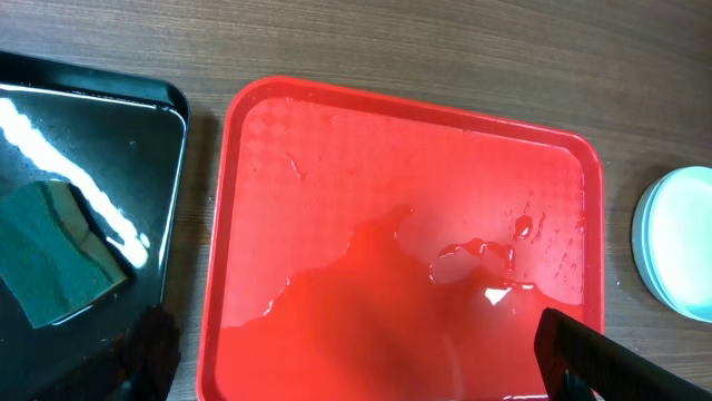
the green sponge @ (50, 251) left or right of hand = left
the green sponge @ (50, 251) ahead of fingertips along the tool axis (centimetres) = 13
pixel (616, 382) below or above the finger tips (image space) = below
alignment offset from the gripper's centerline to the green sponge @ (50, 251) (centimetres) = left: 21; down: 7
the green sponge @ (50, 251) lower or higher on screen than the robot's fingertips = higher
